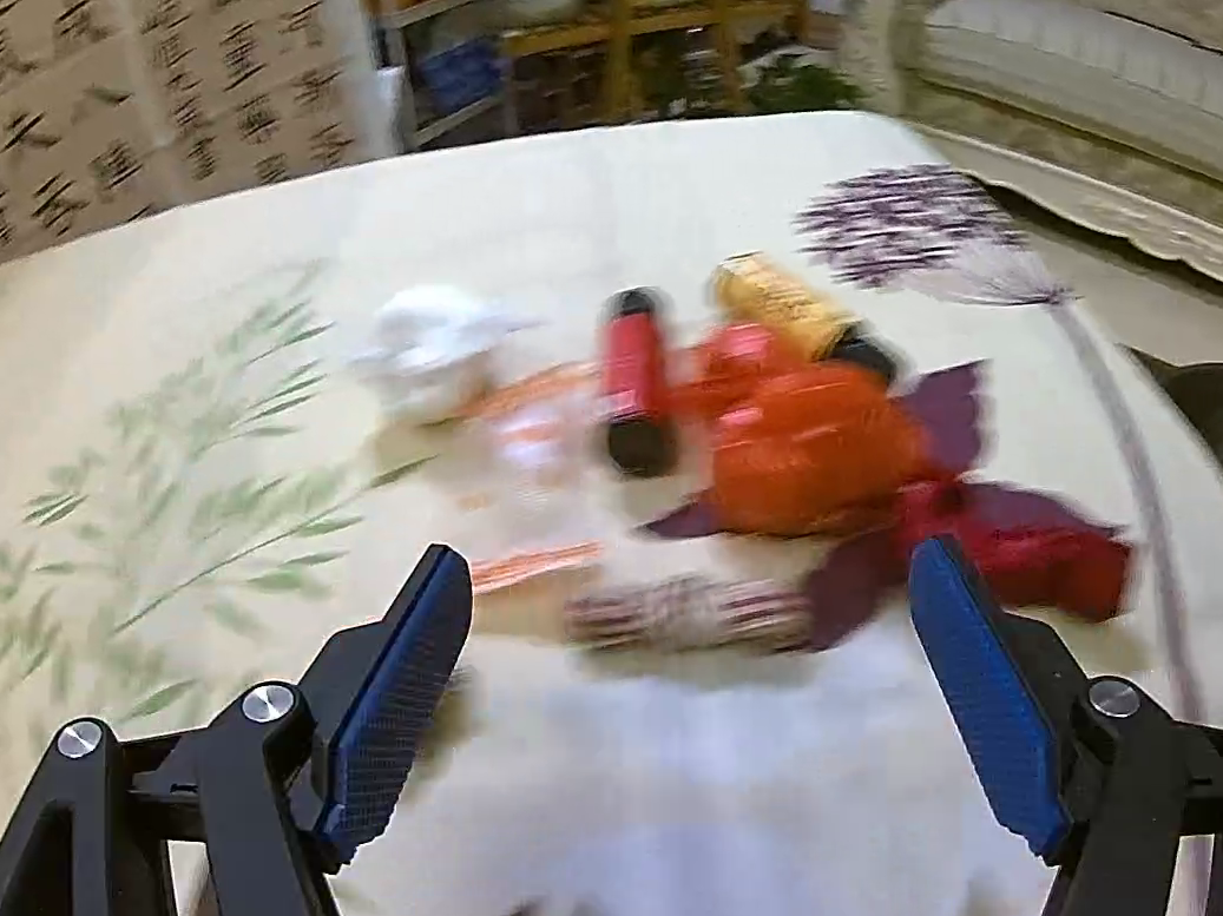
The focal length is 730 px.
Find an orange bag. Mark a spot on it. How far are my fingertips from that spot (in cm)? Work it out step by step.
Where the fingertips would meet: at (687, 558), depth ≈ 13.1 cm
Orange bag: at (820, 448), depth ≈ 16.8 cm
Forward = object depth − fingertip depth = 16.8 − 13.1 = 3.7 cm
Right of the fingertips ≈ 3.1 cm
Down from the fingertips ≈ -1.6 cm
Distance = √(forward² + right² + down²) = √(3.7² + 3.1² + (-1.6)²) = 5.1 cm
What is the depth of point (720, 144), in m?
0.38
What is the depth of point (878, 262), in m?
0.29
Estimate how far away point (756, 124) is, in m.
0.40
